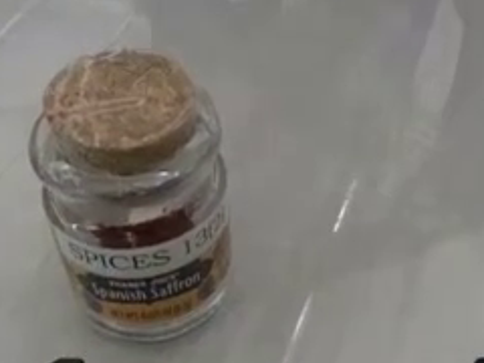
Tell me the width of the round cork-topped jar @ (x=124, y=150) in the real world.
37 mm
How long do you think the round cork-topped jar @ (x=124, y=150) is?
66 mm
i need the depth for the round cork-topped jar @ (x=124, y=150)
118 mm
